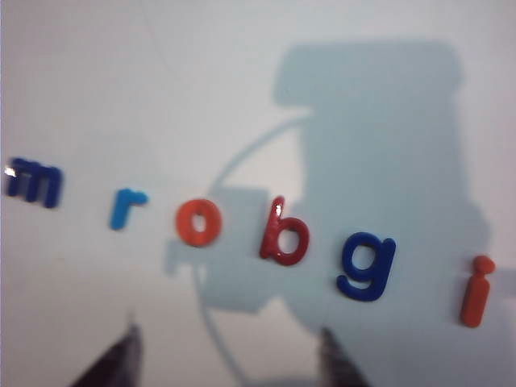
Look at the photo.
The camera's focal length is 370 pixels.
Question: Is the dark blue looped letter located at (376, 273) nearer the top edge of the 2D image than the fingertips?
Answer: Yes.

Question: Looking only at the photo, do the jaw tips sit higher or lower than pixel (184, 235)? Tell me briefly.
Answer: In the photo, the jaw tips appear lower than pixel (184, 235).

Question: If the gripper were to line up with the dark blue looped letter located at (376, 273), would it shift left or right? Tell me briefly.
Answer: Going by the photo, right.

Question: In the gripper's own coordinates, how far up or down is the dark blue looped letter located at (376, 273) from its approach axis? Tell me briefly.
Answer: The gripper should go 1.7 inches down.

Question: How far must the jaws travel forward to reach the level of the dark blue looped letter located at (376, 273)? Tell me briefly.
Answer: 2.7 inches in the pointing direction.

